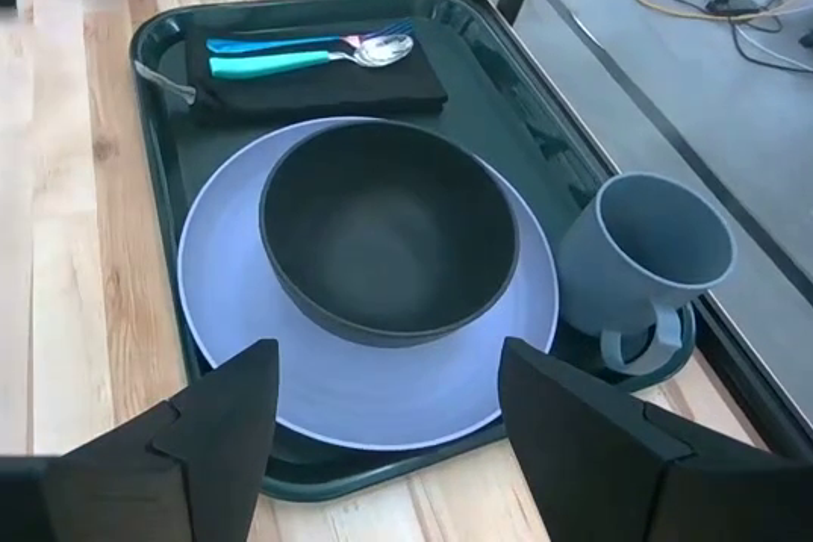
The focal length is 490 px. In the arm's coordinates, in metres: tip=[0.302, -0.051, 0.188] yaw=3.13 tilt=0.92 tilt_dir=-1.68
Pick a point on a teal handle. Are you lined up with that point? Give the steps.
Teal handle: at (229, 67)
Going straight down, the gripper lands at: (318, 486)
Offset right in the image ≈ -0.089 m
Offset up in the image ≈ 0.345 m
Image right, in the arm's axes = (cos(yaw), sin(yaw)) = (cos(3.13), sin(3.13)) = (-1.000, 0.012)
Image up, in the arm's axes = (-sin(yaw), cos(yaw)) = (-0.012, -1.000)
Move = offset right × image right + offset up × image up = -0.089 × (-1.000, 0.012) + 0.345 × (-0.012, -1.000) = (0.085, -0.346) m
Target = tip + move = (0.302, -0.051) + (0.085, -0.346) = (0.387, -0.397) m
Length of the move = √(0.085² + (-0.346)²) = 0.356 m
Lined up (within 0.02 m)? 0.356 ≥ 0.02, so no
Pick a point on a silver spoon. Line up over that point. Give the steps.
Silver spoon: at (380, 50)
Going straight down, the gripper lands at: (318, 486)
Offset right in the image ≈ 0.050 m
Offset up in the image ≈ 0.396 m
Image right, in the arm's axes = (cos(yaw), sin(yaw)) = (cos(3.13), sin(3.13)) = (-1.000, 0.012)
Image up, in the arm's axes = (-sin(yaw), cos(yaw)) = (-0.012, -1.000)
Move = offset right × image right + offset up × image up = 0.050 × (-1.000, 0.012) + 0.396 × (-0.012, -1.000) = (-0.055, -0.395) m
Target = tip + move = (0.302, -0.051) + (-0.055, -0.395) = (0.247, -0.446) m
Length of the move = √((-0.055)² + (-0.395)²) = 0.399 m
Already lined up (within 0.02 m)? 0.399 ≥ 0.02, so no
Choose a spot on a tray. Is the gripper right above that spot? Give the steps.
Tray: at (506, 117)
Going straight down, the gripper lands at: (318, 486)
Offset right in the image ≈ 0.172 m
Offset up in the image ≈ 0.331 m
Image right, in the arm's axes = (cos(yaw), sin(yaw)) = (cos(3.13), sin(3.13)) = (-1.000, 0.012)
Image up, in the arm's axes = (-sin(yaw), cos(yaw)) = (-0.012, -1.000)
Move = offset right × image right + offset up × image up = 0.172 × (-1.000, 0.012) + 0.331 × (-0.012, -1.000) = (-0.176, -0.329) m
Target = tip + move = (0.302, -0.051) + (-0.176, -0.329) = (0.126, -0.380) m
Length of the move = √((-0.176)² + (-0.329)²) = 0.373 m
Lined up (within 0.02 m)? 0.373 ≥ 0.02, so no
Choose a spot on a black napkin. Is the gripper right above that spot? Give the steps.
Black napkin: at (336, 88)
Going straight down, the gripper lands at: (318, 486)
Offset right in the image ≈ 0.009 m
Offset up in the image ≈ 0.342 m
Image right, in the arm's axes = (cos(yaw), sin(yaw)) = (cos(3.13), sin(3.13)) = (-1.000, 0.012)
Image up, in the arm's axes = (-sin(yaw), cos(yaw)) = (-0.012, -1.000)
Move = offset right × image right + offset up × image up = 0.009 × (-1.000, 0.012) + 0.342 × (-0.012, -1.000) = (-0.013, -0.342) m
Target = tip + move = (0.302, -0.051) + (-0.013, -0.342) = (0.289, -0.393) m
Length of the move = √((-0.013)² + (-0.342)²) = 0.342 m
Lined up (within 0.02 m)? 0.342 ≥ 0.02, so no
